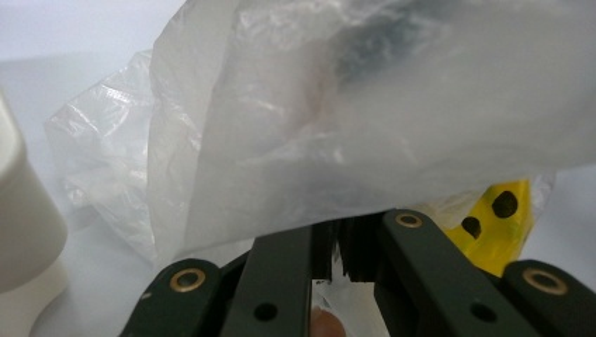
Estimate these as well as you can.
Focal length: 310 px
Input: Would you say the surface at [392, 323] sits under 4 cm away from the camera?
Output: no
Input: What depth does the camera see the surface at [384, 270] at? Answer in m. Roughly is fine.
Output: 0.08 m
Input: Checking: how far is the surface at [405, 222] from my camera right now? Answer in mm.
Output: 77 mm
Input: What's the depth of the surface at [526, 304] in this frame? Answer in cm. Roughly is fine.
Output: 5 cm
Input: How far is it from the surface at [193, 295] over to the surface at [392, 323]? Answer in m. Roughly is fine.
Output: 0.05 m
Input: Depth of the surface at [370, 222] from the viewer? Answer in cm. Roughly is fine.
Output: 8 cm
